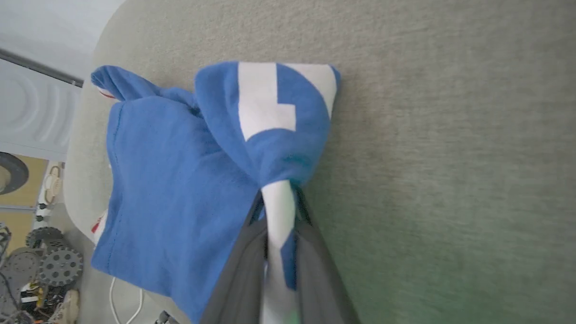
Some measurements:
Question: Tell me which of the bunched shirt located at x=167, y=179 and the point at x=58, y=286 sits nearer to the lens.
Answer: bunched shirt located at x=167, y=179

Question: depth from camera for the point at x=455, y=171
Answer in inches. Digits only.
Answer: 3.6

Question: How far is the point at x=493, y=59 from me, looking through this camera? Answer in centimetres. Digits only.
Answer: 8.9

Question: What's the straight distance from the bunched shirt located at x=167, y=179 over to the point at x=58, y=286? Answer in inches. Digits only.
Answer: 59.5

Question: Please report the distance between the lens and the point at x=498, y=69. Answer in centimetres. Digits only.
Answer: 8.8

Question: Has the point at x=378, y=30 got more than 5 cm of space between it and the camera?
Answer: Yes

